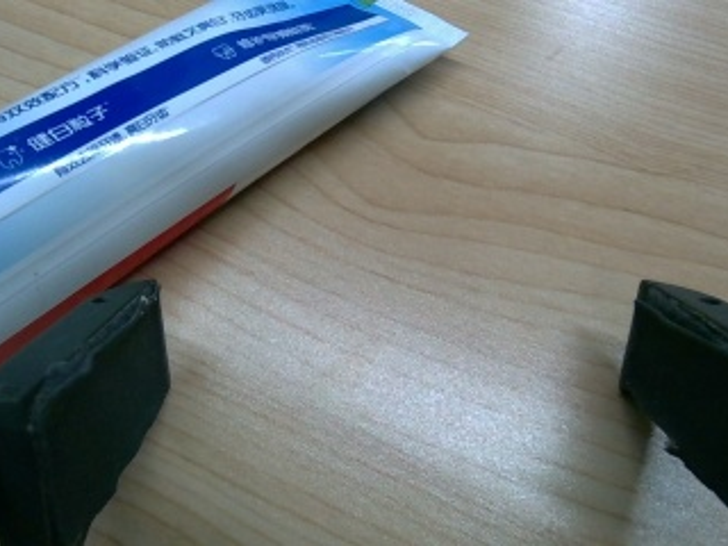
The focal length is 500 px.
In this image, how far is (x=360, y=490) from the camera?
9.1cm

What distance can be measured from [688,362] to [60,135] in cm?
11.1

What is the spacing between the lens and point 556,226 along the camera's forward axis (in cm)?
11.8

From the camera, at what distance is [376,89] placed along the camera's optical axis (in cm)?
12.4

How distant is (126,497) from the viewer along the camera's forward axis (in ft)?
0.29

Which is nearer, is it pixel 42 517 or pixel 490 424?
pixel 42 517

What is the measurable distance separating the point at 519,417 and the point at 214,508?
0.06 meters

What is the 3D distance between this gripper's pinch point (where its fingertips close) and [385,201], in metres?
0.03

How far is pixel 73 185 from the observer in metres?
0.09

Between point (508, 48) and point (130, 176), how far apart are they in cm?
11.2

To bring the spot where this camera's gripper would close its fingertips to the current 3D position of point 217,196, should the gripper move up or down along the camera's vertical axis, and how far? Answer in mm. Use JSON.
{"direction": "up", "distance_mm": 23}

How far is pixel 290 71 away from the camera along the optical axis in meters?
0.11

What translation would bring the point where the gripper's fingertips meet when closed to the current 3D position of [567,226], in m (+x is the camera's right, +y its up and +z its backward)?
(0.042, 0.017, -0.005)

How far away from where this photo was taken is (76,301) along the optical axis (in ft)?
0.31

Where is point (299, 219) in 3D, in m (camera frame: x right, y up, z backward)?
(-0.015, 0.013, -0.117)

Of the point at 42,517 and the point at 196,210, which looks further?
the point at 196,210

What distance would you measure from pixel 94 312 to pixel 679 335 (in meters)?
0.09

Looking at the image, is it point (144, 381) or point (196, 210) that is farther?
point (196, 210)

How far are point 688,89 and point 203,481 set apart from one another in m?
0.16

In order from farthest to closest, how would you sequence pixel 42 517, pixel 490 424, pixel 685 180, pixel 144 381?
pixel 685 180 > pixel 490 424 > pixel 144 381 > pixel 42 517

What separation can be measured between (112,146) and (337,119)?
5.3 cm

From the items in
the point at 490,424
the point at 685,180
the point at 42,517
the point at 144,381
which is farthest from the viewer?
the point at 685,180

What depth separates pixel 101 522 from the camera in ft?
0.29

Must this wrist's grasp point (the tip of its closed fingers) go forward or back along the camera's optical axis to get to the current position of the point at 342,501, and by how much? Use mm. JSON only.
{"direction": "back", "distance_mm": 22}

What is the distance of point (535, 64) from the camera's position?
0.14m

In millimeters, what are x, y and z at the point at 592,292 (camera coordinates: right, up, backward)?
(50, -4, -110)

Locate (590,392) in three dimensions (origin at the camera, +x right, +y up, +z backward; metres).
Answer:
(0.045, -0.024, -0.101)
